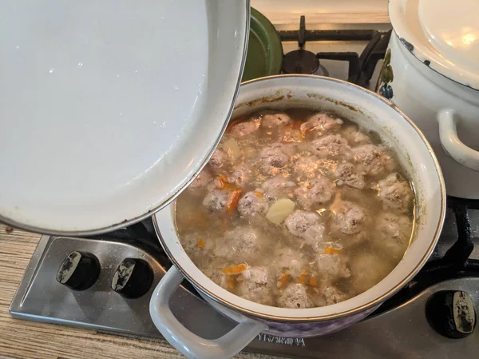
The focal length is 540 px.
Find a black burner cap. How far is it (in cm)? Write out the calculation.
Position in the image: (300, 62)
Opposite edges: (283, 62), (318, 61)
Span in the image = sqrt((318 - 283)^2 + (62 - 61)^2) = 35 px
Physical span: about 4.8 cm
Distance = focal length * physical span / span in the image = 540 * 4.8 / 35 = 74.1 cm
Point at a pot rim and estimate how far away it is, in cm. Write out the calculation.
Position in the image: (370, 302)
Opposite edges: (229, 307), (428, 144)
Span in the image = sqrt((428 - 229)^2 + (307 - 144)^2) = 257 px
Physical span: about 22.4 cm
Distance = focal length * physical span / span in the image = 540 * 22.4 / 257 = 47.1 cm
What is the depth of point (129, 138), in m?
0.42
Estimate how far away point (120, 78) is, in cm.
41.4
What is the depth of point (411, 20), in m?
0.54
